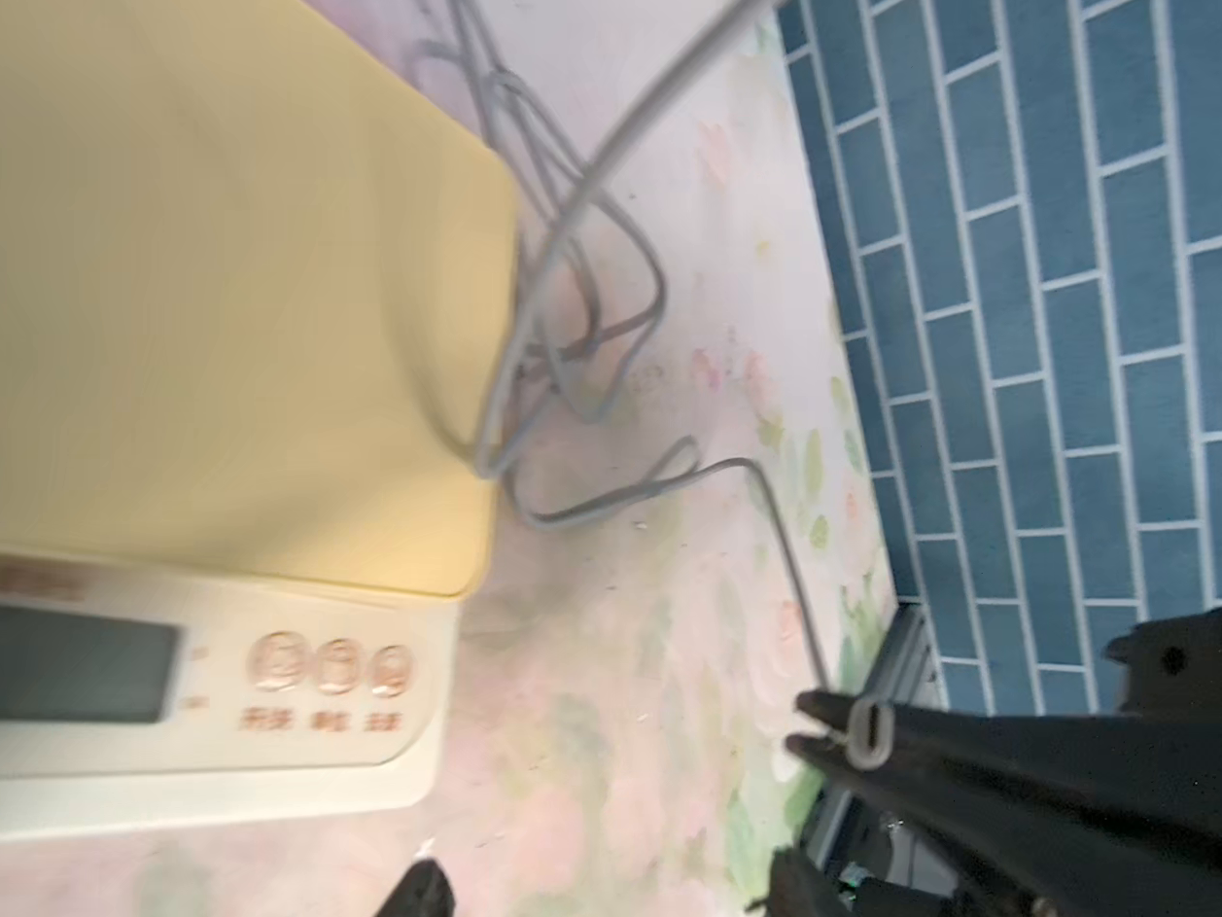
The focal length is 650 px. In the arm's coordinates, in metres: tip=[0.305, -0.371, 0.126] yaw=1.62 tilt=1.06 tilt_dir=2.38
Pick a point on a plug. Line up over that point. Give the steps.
Plug: at (872, 734)
Spot straight below the gripper: (289, 772)
Offset right in the picture ~ 0.050 m
Offset up in the picture ~ 0.013 m
Picture right, in the arm's axes = (cos(yaw), sin(yaw)) = (cos(1.62), sin(1.62)) = (-0.049, 0.999)
Picture up, in the arm's axes = (-sin(yaw), cos(yaw)) = (-0.999, -0.049)
Move = offset right * picture right + offset up * picture up = 0.050 * (-0.049, 0.999) + 0.013 * (-0.999, -0.049) = (-0.015, 0.049) m
Target = tip + move = (0.305, -0.371) + (-0.015, 0.049) = (0.290, -0.322) m
Distance to move = sqrt((-0.015)**2 + 0.049**2) = 0.051 m
Lined up before the move (within 0.02 m)? 0.051 >= 0.02, so no
